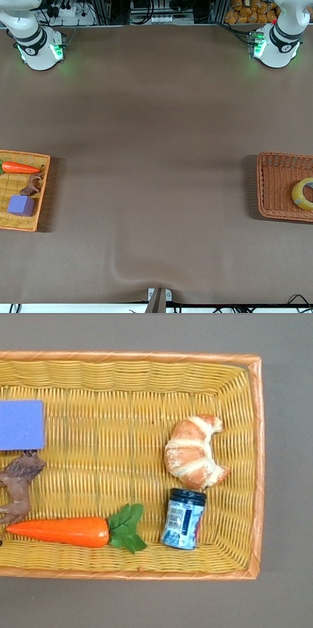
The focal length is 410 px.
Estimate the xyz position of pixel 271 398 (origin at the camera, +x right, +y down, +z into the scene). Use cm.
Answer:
(15.7, -10.0, 61.5)

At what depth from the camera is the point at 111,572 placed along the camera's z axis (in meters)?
0.531

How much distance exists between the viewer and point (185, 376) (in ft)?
1.831

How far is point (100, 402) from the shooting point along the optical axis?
1.891 feet

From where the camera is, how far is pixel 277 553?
2.041 ft

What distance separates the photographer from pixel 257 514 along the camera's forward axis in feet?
1.835

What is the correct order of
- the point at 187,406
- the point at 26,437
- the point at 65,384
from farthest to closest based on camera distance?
the point at 187,406 → the point at 65,384 → the point at 26,437

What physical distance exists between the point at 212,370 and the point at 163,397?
76 millimetres

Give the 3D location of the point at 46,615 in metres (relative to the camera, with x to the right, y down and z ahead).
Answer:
(-0.160, 0.210, 0.572)

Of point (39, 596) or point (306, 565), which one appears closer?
point (39, 596)

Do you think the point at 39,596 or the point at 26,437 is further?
the point at 39,596

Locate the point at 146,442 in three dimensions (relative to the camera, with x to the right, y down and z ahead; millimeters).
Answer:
(-16, -40, 588)

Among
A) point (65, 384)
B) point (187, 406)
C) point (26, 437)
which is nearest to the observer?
point (26, 437)

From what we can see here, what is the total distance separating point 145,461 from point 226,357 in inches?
6.64

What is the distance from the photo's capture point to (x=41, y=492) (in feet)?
1.857

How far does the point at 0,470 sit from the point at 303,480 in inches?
16.87

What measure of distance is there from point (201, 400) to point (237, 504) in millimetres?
152

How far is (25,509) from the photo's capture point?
0.545m

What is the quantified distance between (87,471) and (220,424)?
0.623 feet

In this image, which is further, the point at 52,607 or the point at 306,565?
the point at 306,565

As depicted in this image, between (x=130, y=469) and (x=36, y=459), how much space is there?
13.2 centimetres

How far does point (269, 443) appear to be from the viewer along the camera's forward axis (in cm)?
61.6

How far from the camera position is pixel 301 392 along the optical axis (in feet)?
2.036
